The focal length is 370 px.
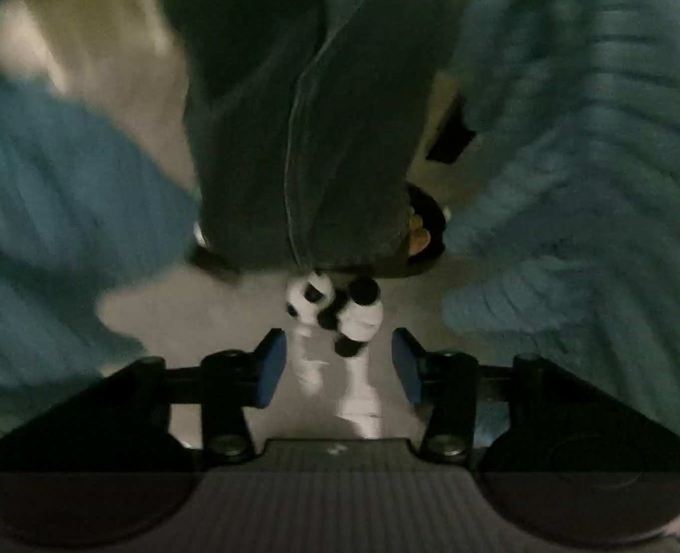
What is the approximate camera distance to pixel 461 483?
0.049 m

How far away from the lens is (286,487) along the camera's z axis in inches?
1.93

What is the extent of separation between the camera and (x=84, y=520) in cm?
3.5

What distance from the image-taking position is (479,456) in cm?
5.6

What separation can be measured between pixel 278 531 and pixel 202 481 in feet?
0.052

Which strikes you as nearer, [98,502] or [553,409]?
[98,502]

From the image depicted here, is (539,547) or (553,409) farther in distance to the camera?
(553,409)

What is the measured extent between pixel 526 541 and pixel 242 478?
43 mm

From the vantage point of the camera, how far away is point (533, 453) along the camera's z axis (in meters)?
0.052

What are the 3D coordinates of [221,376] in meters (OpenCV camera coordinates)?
(-0.030, 0.025, 0.087)

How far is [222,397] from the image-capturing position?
7.7 centimetres

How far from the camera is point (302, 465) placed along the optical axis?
0.055 meters

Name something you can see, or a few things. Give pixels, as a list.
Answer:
- toy panda [332,312]
- floor [192,309]

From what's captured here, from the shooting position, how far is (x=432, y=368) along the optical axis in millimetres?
95

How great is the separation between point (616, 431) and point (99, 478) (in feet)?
0.302

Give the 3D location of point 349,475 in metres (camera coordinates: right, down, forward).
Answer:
(0.001, 0.031, 0.052)

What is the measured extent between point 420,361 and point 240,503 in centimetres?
6.6
